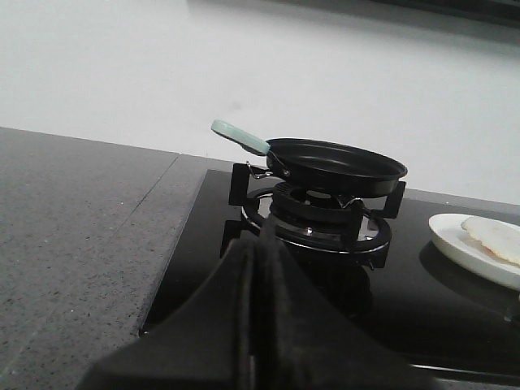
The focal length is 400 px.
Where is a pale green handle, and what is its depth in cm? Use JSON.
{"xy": [253, 144], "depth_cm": 37.8}
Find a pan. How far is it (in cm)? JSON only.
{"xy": [356, 179], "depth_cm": 38.5}
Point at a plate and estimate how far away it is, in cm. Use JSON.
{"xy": [481, 264], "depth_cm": 40.2}
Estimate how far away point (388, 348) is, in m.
0.276
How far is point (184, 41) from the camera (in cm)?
68.0
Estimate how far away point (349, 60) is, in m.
0.698
